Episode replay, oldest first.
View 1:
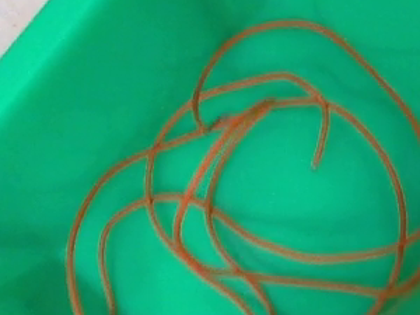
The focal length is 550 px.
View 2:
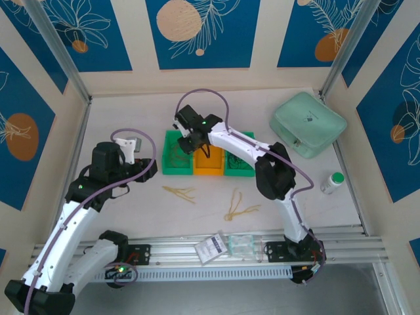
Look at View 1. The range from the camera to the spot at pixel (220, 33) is 0.179 m.
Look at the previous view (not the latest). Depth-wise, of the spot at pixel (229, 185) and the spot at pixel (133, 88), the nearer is the spot at pixel (133, 88).
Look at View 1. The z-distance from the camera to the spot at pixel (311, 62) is 0.186 m.
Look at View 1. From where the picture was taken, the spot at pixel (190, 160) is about 0.193 m away.
